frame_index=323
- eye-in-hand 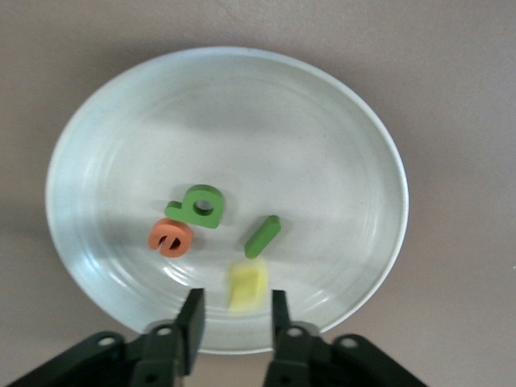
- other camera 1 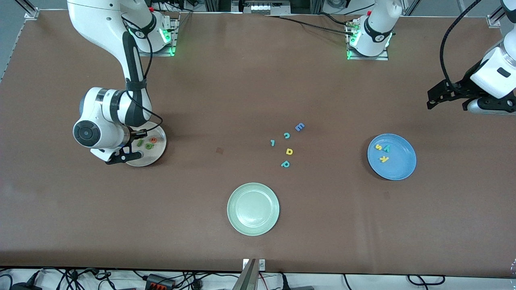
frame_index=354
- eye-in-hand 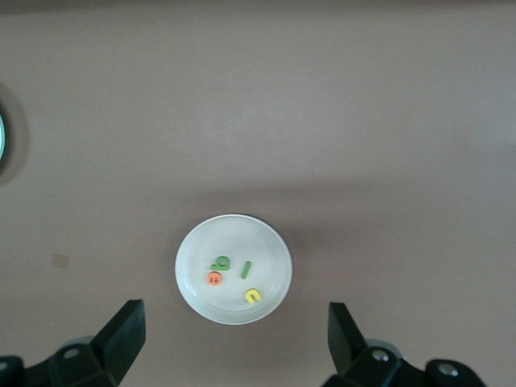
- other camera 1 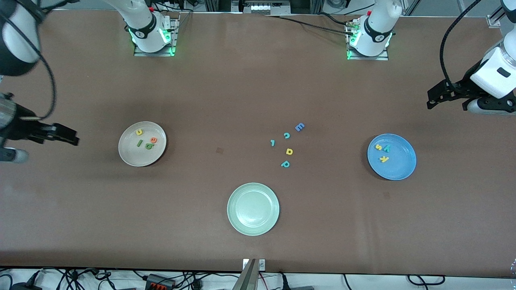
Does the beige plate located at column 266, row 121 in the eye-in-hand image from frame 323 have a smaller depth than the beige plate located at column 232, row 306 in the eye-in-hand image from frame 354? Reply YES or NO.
YES
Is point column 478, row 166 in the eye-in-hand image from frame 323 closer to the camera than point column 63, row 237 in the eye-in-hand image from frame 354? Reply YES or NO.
YES
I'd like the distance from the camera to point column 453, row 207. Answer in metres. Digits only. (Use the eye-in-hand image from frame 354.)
0.538
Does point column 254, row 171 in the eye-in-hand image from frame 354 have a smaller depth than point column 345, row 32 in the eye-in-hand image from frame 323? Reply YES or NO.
NO
